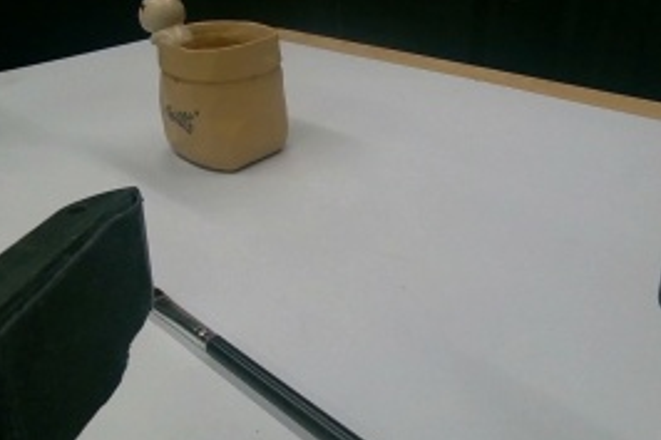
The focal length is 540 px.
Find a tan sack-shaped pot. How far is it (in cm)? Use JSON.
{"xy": [222, 90], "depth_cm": 31.3}
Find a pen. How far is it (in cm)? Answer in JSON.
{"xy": [301, 411], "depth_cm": 17.7}
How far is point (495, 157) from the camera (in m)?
0.346
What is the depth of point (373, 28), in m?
1.665
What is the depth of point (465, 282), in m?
0.238
